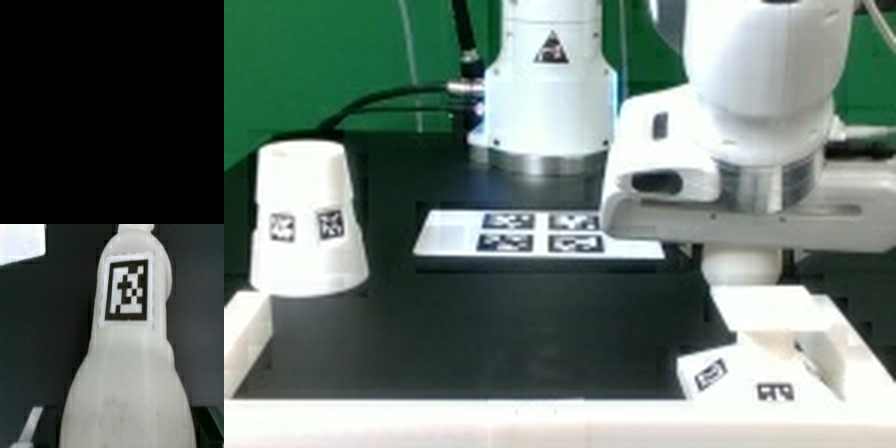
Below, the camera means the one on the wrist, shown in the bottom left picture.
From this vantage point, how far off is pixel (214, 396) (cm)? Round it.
It's roughly 12cm from the lens.
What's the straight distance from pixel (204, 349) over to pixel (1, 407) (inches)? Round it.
Best guess: 6in.
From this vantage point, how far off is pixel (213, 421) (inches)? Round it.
Roughly 3in.
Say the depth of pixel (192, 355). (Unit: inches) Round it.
Estimated at 5in.
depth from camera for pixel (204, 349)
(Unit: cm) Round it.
Roughly 12cm from the viewpoint.
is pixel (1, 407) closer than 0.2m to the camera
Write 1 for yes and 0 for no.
1
